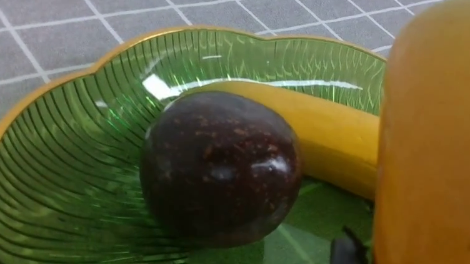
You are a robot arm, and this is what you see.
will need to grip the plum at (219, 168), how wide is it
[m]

0.060 metres

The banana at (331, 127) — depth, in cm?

26.1 centimetres

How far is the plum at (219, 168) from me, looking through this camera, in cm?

19.4 centimetres

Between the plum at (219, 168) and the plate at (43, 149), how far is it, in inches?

2.5 inches

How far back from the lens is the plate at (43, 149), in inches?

8.0 inches

